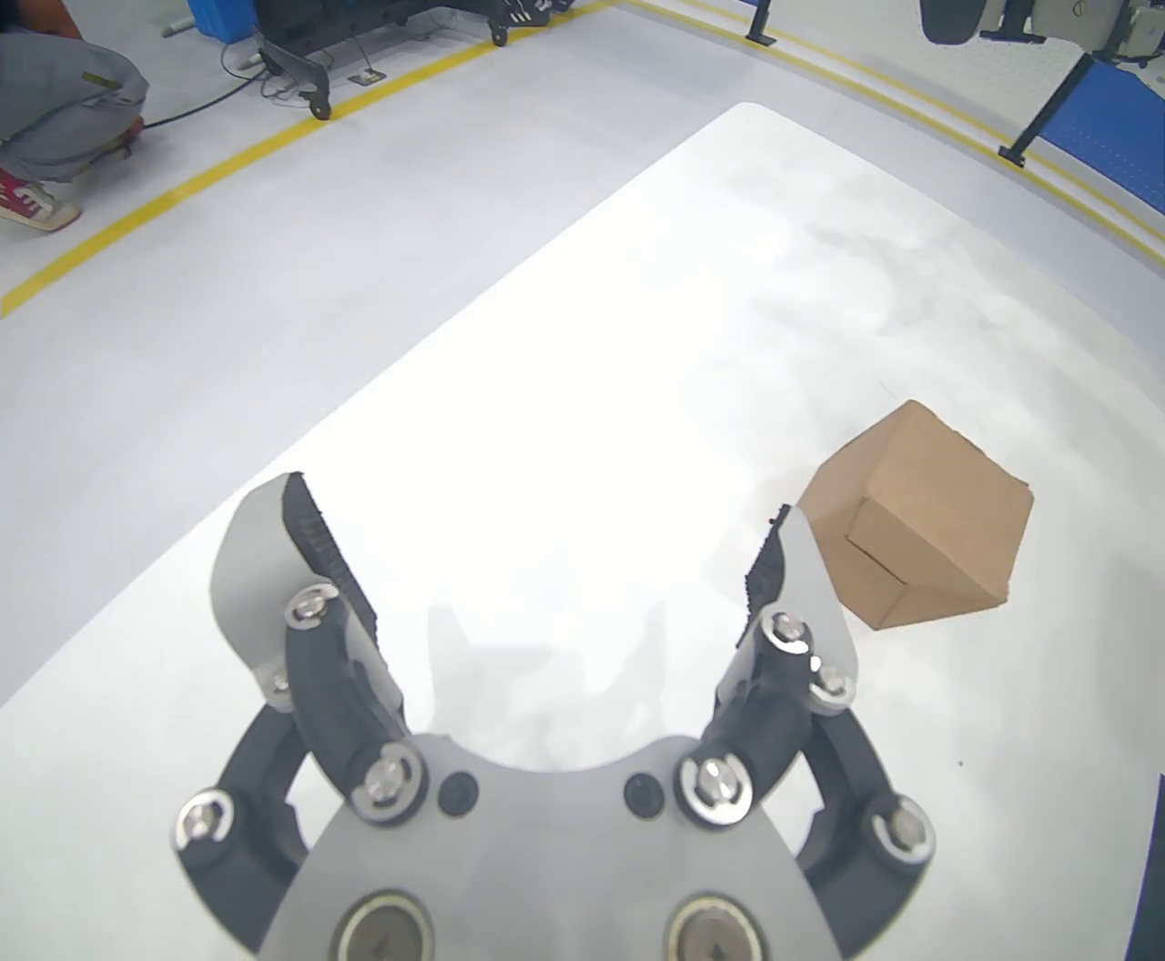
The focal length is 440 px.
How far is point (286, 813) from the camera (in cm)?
7.3
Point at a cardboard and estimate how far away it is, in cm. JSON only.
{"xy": [916, 521], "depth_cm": 19.3}
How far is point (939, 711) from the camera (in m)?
0.241
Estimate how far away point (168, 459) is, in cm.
91.3
